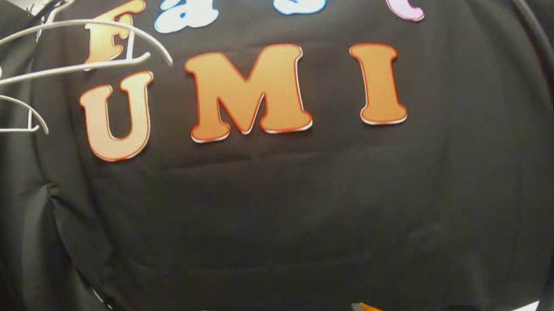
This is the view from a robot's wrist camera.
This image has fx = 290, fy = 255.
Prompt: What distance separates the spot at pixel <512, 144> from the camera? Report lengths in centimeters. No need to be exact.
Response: 85 cm

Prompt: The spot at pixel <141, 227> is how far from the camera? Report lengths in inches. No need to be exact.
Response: 36 in

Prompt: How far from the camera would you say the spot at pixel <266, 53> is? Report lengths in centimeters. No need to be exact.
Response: 89 cm

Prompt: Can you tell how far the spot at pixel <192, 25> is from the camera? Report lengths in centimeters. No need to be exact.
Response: 88 cm

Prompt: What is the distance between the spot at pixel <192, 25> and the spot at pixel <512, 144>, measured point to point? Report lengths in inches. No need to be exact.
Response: 52 in

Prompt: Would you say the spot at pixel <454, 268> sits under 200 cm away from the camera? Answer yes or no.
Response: yes

